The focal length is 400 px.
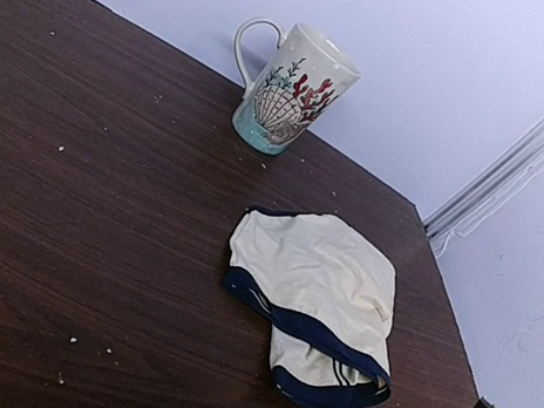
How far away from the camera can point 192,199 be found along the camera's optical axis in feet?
1.10

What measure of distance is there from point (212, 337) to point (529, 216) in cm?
53.9

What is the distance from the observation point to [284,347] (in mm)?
268

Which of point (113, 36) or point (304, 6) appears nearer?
point (113, 36)

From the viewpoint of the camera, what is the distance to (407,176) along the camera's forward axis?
2.133ft

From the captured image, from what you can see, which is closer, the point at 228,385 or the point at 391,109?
the point at 228,385

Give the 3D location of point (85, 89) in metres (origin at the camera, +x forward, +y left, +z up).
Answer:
(0.336, 0.175, 0.108)

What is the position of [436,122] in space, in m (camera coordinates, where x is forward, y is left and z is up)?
(0.584, -0.258, 0.132)

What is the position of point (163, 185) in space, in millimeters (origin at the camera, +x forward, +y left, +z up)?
(323, 90, 16)

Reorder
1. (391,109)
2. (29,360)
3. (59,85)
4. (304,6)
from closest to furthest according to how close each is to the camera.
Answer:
(29,360), (59,85), (304,6), (391,109)

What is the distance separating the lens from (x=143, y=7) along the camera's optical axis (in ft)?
1.56

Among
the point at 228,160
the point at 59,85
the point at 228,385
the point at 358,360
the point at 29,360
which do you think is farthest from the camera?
the point at 228,160

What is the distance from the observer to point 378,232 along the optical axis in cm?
51.4

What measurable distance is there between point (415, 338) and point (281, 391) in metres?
0.22

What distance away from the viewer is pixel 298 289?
31.2 centimetres

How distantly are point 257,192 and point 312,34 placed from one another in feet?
0.64

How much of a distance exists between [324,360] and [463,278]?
0.42 m

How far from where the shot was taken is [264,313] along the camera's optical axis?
11.42 inches

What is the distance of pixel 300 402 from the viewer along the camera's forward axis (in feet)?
0.82

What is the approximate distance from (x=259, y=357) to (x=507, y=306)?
42.8cm

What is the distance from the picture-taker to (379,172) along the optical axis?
0.65 m

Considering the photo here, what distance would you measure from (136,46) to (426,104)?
420 millimetres
